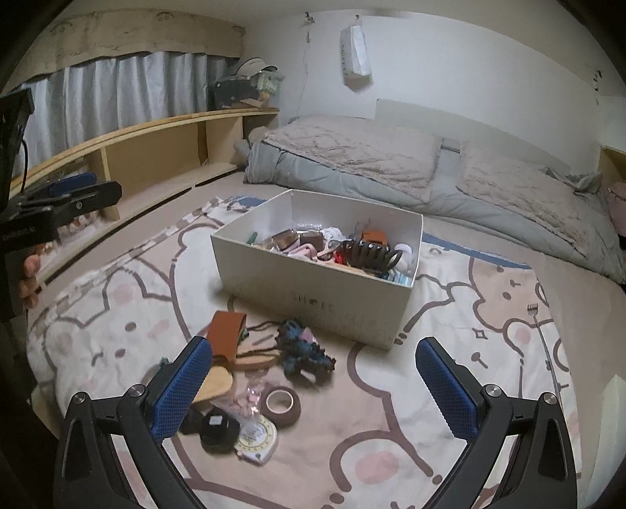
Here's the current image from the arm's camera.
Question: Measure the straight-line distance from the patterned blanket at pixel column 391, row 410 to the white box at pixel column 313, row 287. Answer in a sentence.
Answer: The Euclidean distance from the patterned blanket at pixel column 391, row 410 to the white box at pixel column 313, row 287 measures 18.7 centimetres.

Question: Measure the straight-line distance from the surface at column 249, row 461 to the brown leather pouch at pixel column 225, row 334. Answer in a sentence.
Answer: The Euclidean distance from the surface at column 249, row 461 to the brown leather pouch at pixel column 225, row 334 measures 16.6 centimetres.

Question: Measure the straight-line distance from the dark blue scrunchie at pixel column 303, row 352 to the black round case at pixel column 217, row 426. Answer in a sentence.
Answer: The Euclidean distance from the dark blue scrunchie at pixel column 303, row 352 to the black round case at pixel column 217, row 426 measures 13.3 centimetres.

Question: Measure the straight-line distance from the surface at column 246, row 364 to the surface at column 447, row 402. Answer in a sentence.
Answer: The Euclidean distance from the surface at column 246, row 364 to the surface at column 447, row 402 measures 25.9 centimetres.

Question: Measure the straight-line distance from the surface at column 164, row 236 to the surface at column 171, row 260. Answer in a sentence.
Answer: The Euclidean distance from the surface at column 164, row 236 to the surface at column 171, row 260 measures 10.3 centimetres.

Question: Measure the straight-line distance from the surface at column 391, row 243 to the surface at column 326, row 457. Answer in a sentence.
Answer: The Euclidean distance from the surface at column 391, row 243 to the surface at column 326, row 457 measures 43.1 centimetres.

